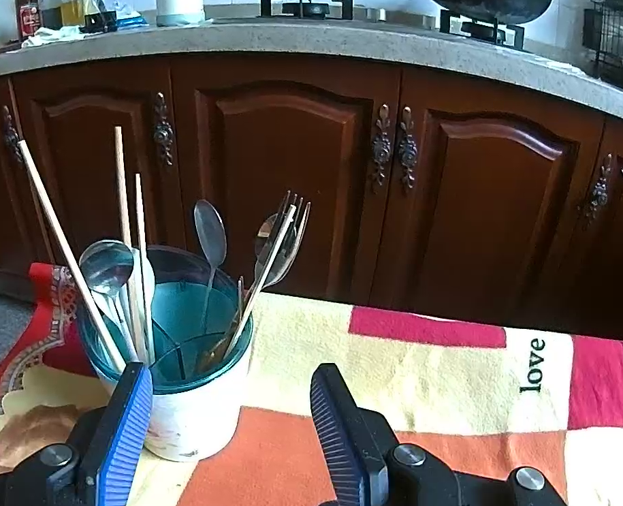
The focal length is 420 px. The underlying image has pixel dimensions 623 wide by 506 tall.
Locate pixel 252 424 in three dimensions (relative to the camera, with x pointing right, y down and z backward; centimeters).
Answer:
(-4.7, 15.0, -34.4)

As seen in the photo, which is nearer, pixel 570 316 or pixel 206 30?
pixel 206 30

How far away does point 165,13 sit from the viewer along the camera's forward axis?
753 mm

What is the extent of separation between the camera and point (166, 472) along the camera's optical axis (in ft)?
0.958

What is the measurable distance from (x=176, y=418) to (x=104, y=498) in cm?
20.5

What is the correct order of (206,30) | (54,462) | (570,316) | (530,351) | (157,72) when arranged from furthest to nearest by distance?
(570,316), (157,72), (206,30), (530,351), (54,462)

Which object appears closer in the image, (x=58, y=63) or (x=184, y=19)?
(x=58, y=63)

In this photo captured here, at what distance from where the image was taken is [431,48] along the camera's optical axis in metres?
0.588

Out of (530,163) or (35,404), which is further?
(530,163)

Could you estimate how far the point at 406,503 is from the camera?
0.071 metres

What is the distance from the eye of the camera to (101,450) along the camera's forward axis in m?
0.073

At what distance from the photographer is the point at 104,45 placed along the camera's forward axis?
24.95 inches

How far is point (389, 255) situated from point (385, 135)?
238 millimetres

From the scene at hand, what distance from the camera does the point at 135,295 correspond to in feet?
0.944

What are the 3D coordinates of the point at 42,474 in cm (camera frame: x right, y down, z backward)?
(-5.1, 4.4, -6.1)

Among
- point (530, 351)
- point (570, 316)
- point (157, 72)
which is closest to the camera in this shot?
point (530, 351)

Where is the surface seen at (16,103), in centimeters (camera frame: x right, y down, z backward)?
(-63.3, -34.6, -71.9)

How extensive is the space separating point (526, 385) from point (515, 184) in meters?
0.453

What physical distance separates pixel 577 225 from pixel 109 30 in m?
1.112

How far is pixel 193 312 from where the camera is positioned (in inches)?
12.47

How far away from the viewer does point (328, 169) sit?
2.443 feet

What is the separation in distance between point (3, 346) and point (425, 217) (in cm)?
118.3

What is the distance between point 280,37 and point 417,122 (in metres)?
0.261
